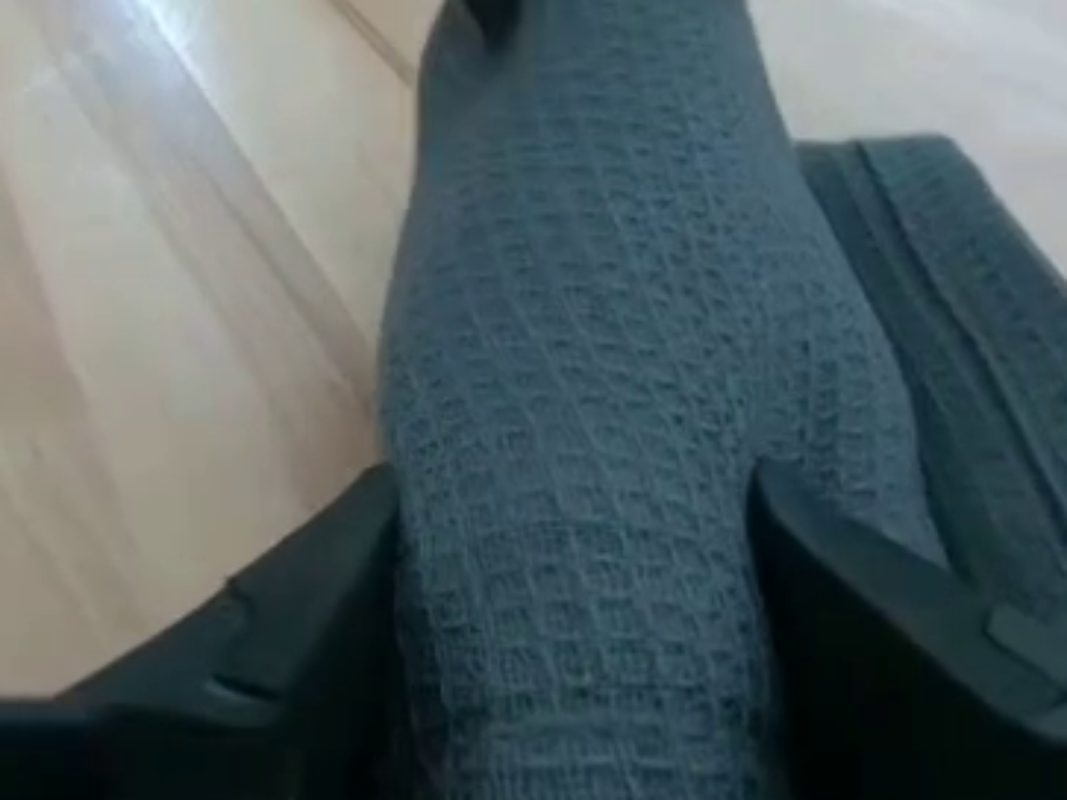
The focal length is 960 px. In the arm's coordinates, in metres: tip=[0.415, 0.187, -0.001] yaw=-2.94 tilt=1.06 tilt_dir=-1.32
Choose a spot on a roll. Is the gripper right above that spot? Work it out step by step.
Roll: at (577, 486)
Where the gripper would land: (588, 505)
Offset right in the image ≈ -0.001 m
Offset up in the image ≈ -0.009 m
Image right, in the arm's axes = (cos(yaw), sin(yaw)) = (cos(-2.94), sin(-2.94)) = (-0.980, -0.200)
Image up, in the arm's axes = (-sin(yaw), cos(yaw)) = (0.200, -0.980)
Move = offset right * image right + offset up * image up = -0.001 * (-0.980, -0.200) + (-0.009) * (0.200, -0.980) = (-0.001, 0.009) m
New position = tip + move = (0.415, 0.187) + (-0.001, 0.009) = (0.414, 0.196) m
Length of the move = sqrt((-0.001)^2 + 0.009^2) = 0.009 m
Lined up (within 0.02 m)? 0.009 < 0.02, so yes
